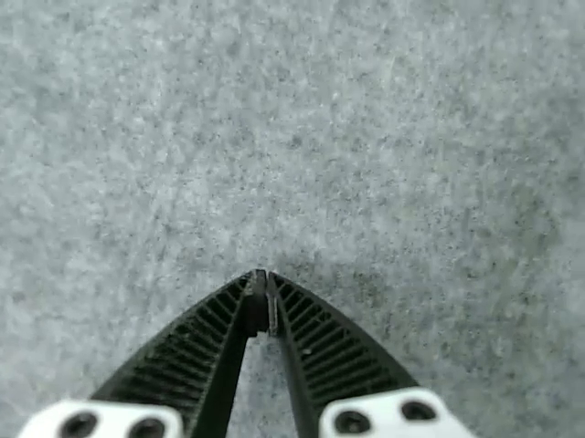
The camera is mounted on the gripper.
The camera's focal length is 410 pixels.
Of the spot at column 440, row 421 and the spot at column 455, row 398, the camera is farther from the spot at column 455, row 398.
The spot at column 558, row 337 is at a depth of 13.0cm.
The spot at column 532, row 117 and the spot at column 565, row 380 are 8.4cm apart.
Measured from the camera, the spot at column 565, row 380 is 12.8cm away.
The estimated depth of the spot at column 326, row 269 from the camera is 13.6cm.
